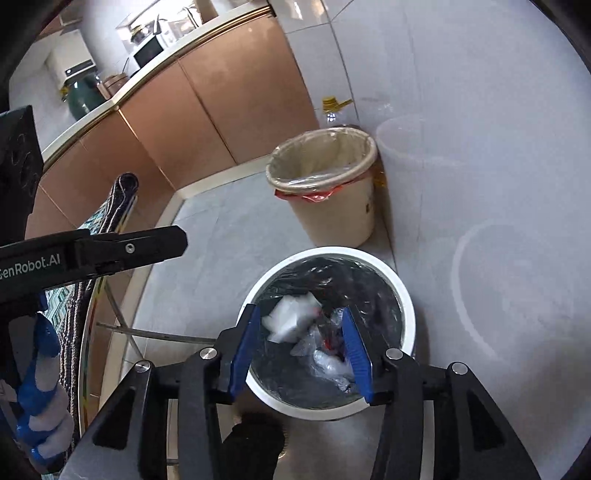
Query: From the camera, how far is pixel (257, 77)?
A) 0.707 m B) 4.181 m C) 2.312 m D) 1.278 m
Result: A)
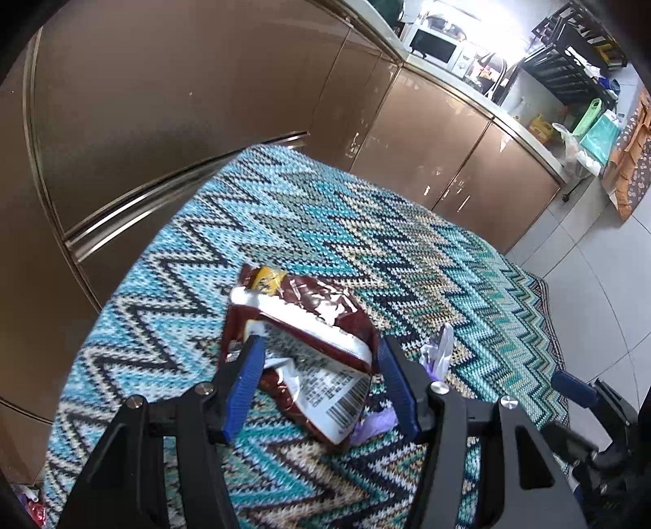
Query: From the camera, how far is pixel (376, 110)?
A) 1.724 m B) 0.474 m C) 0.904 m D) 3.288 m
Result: C)
